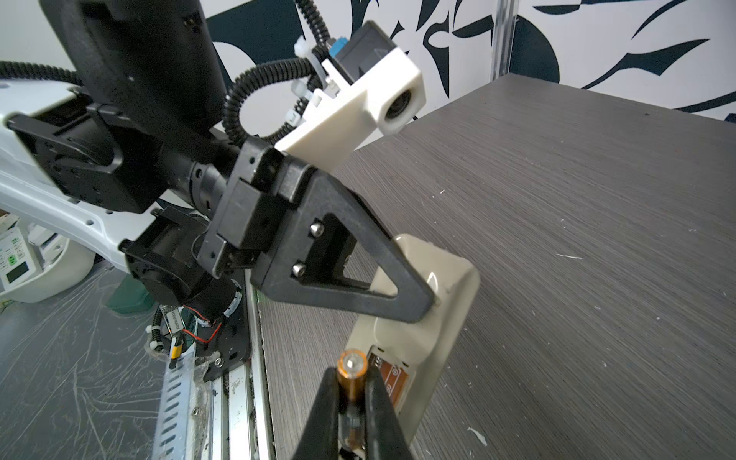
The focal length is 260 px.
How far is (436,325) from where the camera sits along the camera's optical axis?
116mm

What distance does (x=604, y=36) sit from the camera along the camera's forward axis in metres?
0.480

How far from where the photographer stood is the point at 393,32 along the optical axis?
0.572 metres

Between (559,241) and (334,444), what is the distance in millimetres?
362

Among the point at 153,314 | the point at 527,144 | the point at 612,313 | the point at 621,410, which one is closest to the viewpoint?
the point at 621,410

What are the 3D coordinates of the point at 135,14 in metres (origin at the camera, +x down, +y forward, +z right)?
(-0.088, 0.111, -0.093)

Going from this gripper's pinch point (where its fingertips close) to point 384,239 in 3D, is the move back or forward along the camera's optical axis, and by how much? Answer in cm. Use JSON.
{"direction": "forward", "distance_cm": 2.7}

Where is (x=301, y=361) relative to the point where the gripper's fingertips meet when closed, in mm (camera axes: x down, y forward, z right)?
(92, 212, -58)

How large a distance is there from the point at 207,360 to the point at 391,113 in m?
0.346

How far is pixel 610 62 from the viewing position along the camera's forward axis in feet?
1.600

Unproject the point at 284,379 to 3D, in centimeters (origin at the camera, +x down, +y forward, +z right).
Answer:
(15.8, 29.7, -7.7)

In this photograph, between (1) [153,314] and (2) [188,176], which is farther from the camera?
(1) [153,314]

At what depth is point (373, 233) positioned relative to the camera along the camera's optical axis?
0.121 meters

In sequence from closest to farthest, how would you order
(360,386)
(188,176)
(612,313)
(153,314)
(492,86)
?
(360,386), (188,176), (612,313), (153,314), (492,86)

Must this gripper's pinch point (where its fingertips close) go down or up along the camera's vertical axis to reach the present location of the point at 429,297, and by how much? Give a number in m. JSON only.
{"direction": "up", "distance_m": 0.024}

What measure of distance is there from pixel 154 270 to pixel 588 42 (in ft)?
2.663

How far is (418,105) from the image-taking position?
0.515 feet

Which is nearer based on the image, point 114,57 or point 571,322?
point 114,57

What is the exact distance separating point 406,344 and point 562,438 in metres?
0.199

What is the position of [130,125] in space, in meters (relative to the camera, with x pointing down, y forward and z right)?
(-0.060, 0.154, -0.132)

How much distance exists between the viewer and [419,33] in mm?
591

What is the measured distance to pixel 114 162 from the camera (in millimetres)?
169

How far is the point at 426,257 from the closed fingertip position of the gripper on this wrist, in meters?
0.063

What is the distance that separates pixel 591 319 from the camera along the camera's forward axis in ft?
0.827

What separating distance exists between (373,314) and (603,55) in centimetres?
69.6

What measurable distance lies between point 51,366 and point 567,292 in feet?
2.382

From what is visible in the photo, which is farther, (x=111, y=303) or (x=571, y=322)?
(x=111, y=303)
